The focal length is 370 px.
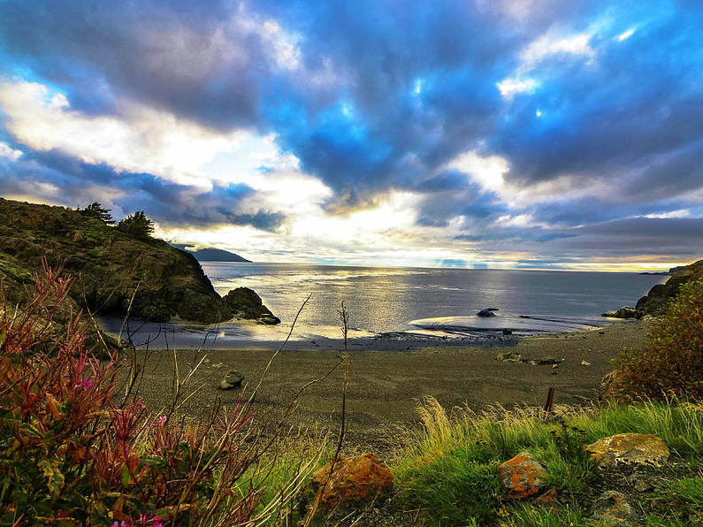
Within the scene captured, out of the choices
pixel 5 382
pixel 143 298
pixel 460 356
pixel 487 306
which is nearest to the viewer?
pixel 5 382

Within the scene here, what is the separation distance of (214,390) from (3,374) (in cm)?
1139

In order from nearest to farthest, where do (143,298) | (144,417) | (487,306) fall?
(144,417) → (143,298) → (487,306)

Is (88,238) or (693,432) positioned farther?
(88,238)

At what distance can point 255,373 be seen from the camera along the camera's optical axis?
14.2 meters

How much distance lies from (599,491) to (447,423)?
277 cm

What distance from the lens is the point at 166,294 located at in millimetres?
25843

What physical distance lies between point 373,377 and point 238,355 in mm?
7058

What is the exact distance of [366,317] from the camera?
3908cm

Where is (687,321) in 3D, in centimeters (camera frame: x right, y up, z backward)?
(587, -102, -666)

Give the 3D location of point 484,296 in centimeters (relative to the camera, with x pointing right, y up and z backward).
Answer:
(2580, -657, -7318)

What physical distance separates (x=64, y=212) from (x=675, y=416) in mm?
35083

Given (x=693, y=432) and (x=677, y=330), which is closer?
(x=693, y=432)

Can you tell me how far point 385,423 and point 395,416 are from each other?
2.46 ft

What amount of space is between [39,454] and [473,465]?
4701 millimetres

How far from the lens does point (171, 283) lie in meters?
26.6

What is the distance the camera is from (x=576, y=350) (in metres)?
21.6

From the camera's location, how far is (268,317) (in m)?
30.2

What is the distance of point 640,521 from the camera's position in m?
3.39

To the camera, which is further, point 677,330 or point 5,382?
point 677,330

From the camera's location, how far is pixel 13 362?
1.45m

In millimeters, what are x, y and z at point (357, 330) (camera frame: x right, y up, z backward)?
(492, -5574, -30811)

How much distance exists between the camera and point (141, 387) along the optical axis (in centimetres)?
1131
